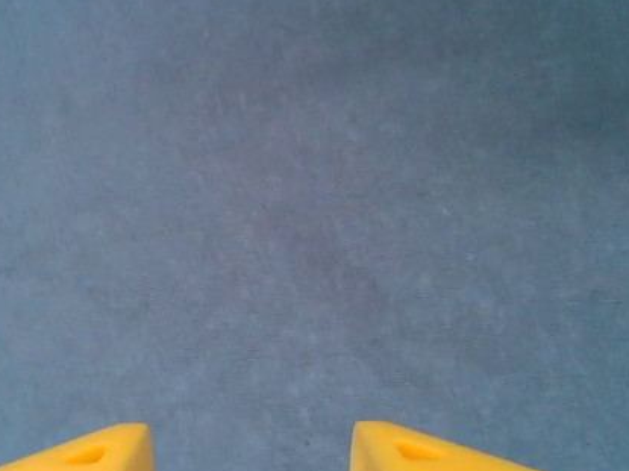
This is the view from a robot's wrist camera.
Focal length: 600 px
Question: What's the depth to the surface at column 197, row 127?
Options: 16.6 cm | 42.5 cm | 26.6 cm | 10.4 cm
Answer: 16.6 cm

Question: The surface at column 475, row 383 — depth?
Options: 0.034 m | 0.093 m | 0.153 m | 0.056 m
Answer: 0.153 m

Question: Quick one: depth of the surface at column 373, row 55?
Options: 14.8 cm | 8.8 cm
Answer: 14.8 cm

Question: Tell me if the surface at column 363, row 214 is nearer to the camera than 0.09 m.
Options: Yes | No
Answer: No

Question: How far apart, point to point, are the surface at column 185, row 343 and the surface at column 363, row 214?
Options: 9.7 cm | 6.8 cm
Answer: 6.8 cm

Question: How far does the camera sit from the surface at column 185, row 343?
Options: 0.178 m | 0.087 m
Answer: 0.178 m

